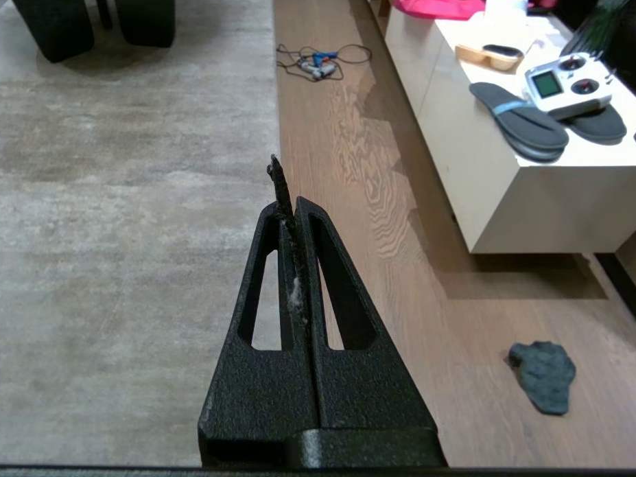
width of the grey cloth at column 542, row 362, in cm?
12.9 centimeters.
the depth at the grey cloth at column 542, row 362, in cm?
101.1 centimeters.
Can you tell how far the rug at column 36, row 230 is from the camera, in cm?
131.5 centimeters.
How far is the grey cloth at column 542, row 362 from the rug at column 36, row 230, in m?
1.374 meters.
